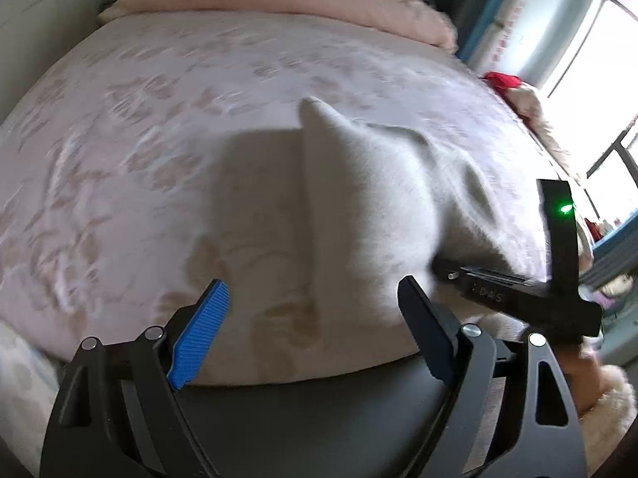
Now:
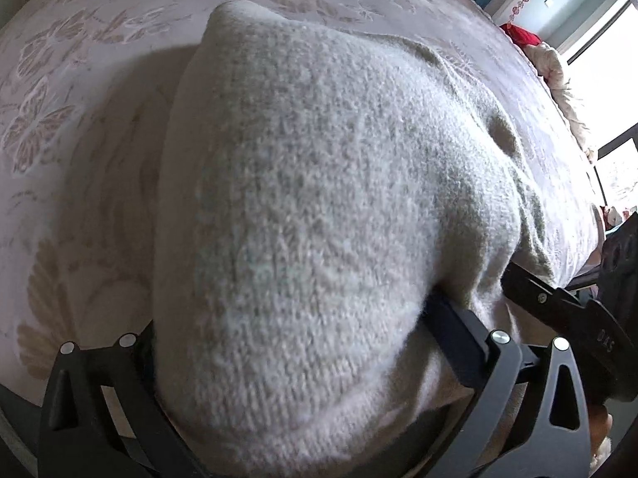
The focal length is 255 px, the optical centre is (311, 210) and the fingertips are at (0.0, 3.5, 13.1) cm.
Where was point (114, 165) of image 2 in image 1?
[255, 196]
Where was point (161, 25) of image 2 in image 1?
[248, 107]
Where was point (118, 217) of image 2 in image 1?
[265, 223]
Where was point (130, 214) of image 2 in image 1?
[273, 221]
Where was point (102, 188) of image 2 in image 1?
[250, 207]
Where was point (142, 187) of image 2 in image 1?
[280, 208]
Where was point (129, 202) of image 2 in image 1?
[272, 215]
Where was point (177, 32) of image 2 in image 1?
[267, 117]
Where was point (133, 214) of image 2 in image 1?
[276, 221]
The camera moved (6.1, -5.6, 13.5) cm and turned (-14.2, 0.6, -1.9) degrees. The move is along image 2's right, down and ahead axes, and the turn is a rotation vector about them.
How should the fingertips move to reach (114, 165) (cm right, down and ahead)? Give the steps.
In image 1: (255, 196)
Lens distortion: too large to triangulate
Depth by eye ≈ 12.2 cm
Right of the camera ≈ -12.3 cm
Down from the camera ≈ -2.8 cm
Offset = (right, down, depth) − fingertips = (-12.3, -2.8, 12.2) − (0.0, 3.5, 13.1) = (-12.3, -6.3, -0.9) cm
Between the fingers? no
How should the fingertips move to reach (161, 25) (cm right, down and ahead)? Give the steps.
In image 1: (248, 107)
Lens distortion: too large to triangulate
Depth by eye ≈ 16.8 cm
Right of the camera ≈ -14.9 cm
Down from the camera ≈ -18.3 cm
Offset = (right, down, depth) − fingertips = (-14.9, -18.3, 16.8) − (0.0, 3.5, 13.1) = (-14.9, -21.8, 3.7) cm
Between the fingers? no
